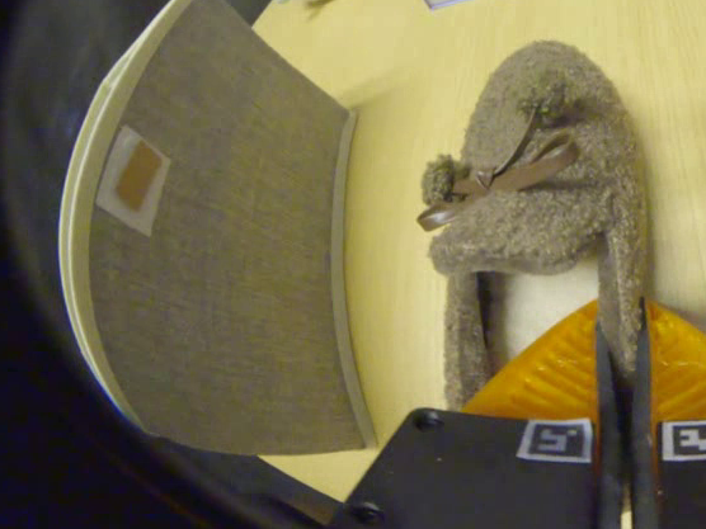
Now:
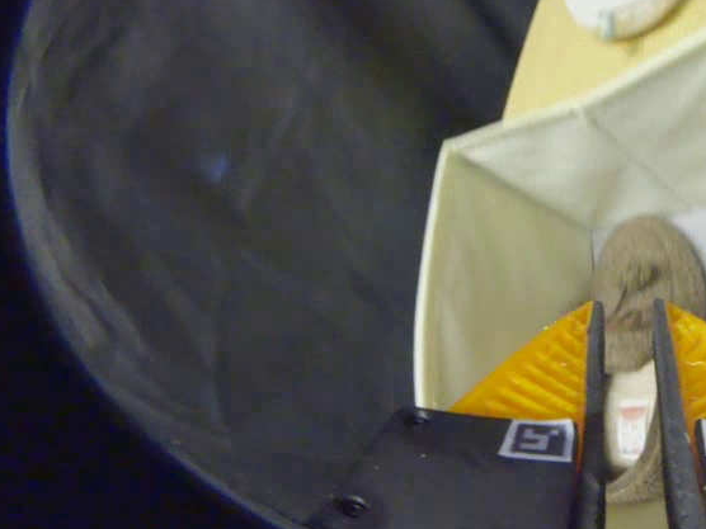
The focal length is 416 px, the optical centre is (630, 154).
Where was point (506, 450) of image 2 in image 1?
on the gripper
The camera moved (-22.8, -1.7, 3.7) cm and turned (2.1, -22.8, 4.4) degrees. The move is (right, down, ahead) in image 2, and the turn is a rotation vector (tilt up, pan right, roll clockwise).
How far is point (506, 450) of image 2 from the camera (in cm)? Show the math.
Match in image 1: it moves with the camera, so can't triangulate
Estimated depth ≈ 5.6 cm
